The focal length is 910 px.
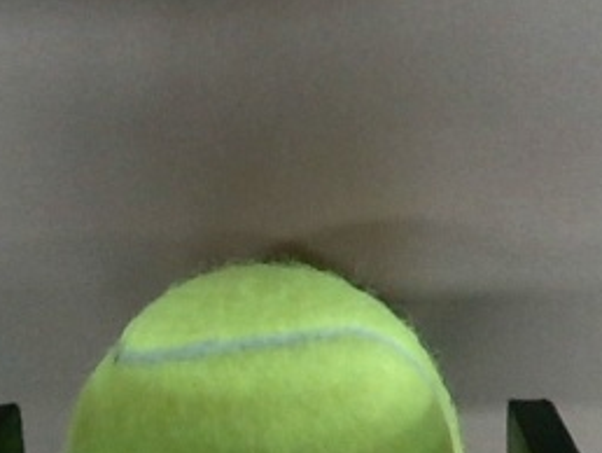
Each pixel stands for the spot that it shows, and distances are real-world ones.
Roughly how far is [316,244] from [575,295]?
5.1 cm

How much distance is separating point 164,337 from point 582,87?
85 mm

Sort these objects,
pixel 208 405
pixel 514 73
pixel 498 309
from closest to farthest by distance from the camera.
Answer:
pixel 208 405 < pixel 514 73 < pixel 498 309

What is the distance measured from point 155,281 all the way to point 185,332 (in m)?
0.036

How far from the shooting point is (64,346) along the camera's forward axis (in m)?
0.188

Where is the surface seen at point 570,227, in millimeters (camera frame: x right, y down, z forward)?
(51, 0, 172)

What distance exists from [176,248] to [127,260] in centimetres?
1.0

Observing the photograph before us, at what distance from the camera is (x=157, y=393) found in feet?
0.465

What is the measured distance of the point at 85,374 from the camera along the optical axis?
19.0 cm

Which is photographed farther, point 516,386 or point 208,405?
point 516,386

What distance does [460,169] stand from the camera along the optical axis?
16.8cm

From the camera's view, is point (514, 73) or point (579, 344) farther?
point (579, 344)

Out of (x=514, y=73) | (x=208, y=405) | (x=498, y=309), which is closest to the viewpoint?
(x=208, y=405)

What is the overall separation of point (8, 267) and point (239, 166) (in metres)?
0.050

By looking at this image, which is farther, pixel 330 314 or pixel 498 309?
pixel 498 309

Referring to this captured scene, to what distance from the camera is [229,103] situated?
16.5 cm

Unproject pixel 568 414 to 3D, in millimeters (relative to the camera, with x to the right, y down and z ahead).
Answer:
(55, 38, 190)

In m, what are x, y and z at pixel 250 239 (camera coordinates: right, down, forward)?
(-0.010, 0.002, 0.177)

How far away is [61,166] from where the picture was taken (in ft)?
0.562

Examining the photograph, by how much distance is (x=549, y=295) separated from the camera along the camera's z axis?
178 mm

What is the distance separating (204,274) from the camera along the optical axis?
162 millimetres

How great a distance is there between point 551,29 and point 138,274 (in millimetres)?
91

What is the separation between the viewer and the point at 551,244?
17.3 centimetres
